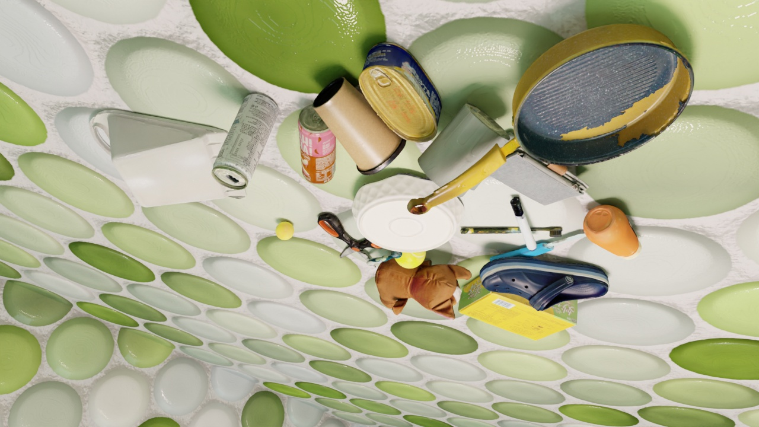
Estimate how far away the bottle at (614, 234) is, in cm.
90.0
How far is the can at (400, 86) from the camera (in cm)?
73.3
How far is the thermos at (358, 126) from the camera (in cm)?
79.1
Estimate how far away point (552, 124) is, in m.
0.622
